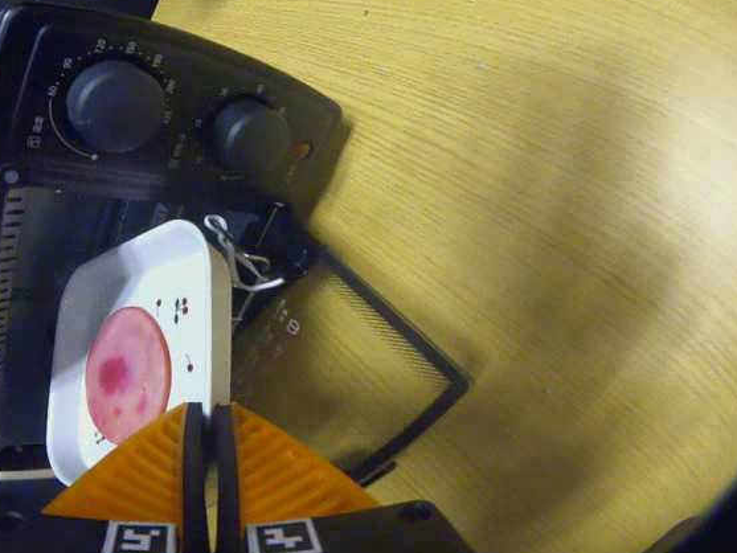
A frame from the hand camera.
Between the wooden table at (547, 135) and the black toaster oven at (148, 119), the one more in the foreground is the black toaster oven.
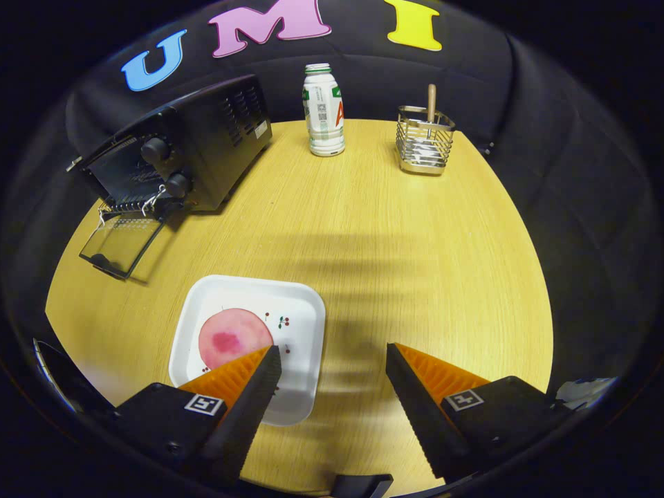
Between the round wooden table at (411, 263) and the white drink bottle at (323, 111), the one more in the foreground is the round wooden table.
